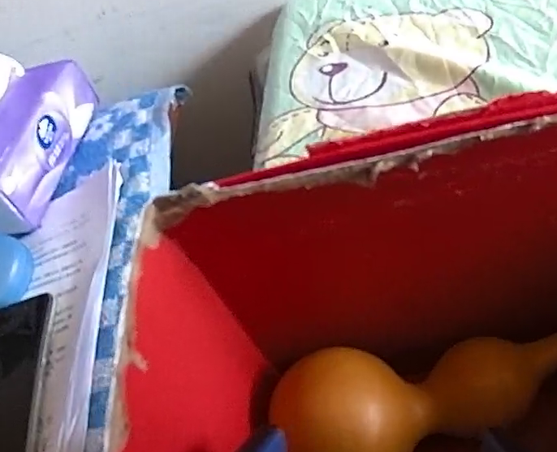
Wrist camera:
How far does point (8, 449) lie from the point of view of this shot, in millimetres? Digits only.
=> 318
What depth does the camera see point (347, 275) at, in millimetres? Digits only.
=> 198
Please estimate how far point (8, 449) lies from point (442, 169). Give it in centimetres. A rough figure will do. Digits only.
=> 30
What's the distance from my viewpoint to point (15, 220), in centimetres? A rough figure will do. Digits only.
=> 44
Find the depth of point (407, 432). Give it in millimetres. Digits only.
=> 200
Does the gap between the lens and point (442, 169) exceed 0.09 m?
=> yes
